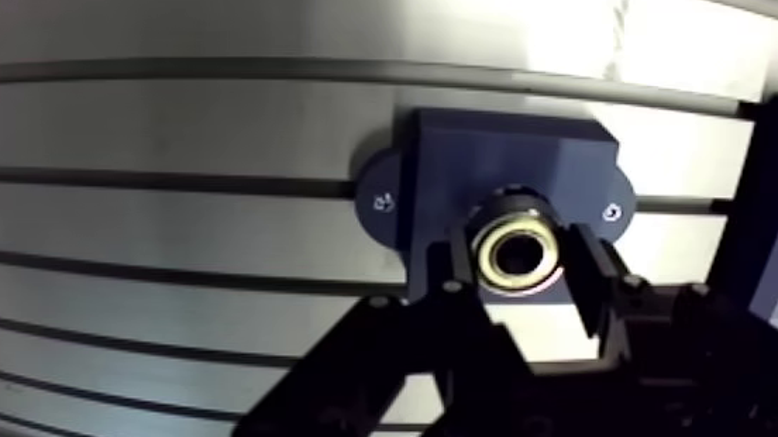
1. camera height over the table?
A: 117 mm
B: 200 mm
B: 200 mm
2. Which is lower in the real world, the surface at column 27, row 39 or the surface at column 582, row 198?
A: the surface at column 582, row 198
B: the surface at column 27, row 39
B: the surface at column 27, row 39
